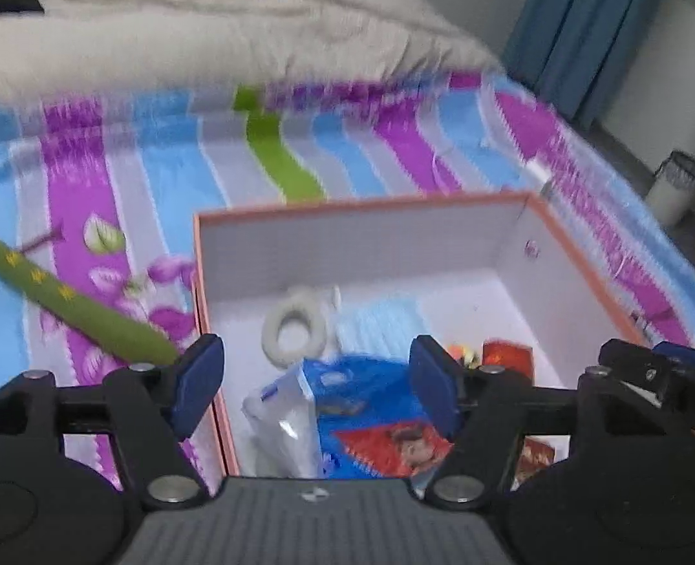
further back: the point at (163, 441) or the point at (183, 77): the point at (183, 77)
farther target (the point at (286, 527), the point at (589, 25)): the point at (589, 25)
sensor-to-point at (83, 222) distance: 456 mm
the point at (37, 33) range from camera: 521 mm
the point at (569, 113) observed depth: 2132 mm
